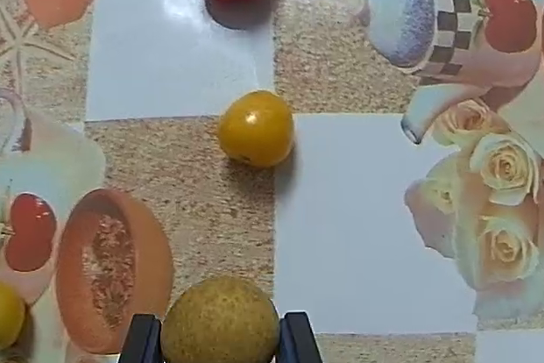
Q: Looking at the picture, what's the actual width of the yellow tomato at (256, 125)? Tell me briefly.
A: The yellow tomato at (256, 125) measures 0.8 inches across.
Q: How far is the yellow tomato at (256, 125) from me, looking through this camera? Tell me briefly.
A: Relative to the camera, the yellow tomato at (256, 125) sits at a depth of 5.7 inches.
